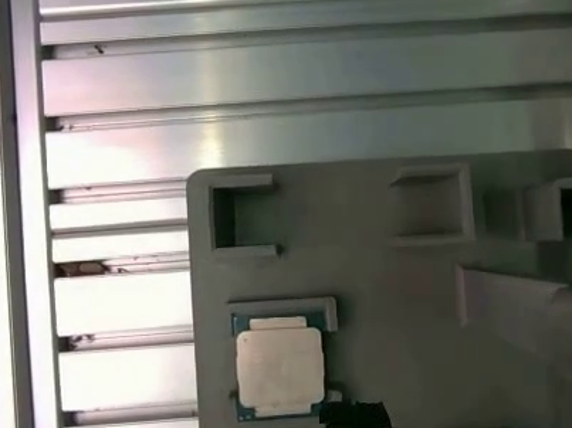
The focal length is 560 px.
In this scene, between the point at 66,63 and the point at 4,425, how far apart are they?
19.7 cm

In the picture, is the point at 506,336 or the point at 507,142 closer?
the point at 506,336

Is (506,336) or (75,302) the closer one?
(506,336)

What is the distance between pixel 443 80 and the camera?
12.07 inches

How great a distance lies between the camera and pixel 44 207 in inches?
12.22

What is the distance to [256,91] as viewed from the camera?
309mm

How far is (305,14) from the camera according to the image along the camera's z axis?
310 mm

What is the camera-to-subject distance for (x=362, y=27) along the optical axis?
12.19 inches

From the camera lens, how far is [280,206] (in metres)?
0.301

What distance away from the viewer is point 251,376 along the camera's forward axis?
0.283 m

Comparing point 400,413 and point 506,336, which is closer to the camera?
point 506,336

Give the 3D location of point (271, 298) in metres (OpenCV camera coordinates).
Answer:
(-0.007, 0.045, 0.298)

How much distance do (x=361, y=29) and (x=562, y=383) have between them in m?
0.223

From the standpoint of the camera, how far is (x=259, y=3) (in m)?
0.312

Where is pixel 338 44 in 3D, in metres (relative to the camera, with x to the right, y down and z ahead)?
(0.029, -0.094, 0.309)

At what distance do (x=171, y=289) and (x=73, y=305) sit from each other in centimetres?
5.3

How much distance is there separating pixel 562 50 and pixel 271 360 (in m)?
0.234

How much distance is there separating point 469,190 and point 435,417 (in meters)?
0.125

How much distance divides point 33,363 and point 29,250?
61 millimetres

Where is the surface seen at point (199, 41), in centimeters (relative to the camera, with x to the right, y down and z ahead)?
(-4.7, -9.5, 31.2)

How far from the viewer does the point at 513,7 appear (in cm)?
30.8
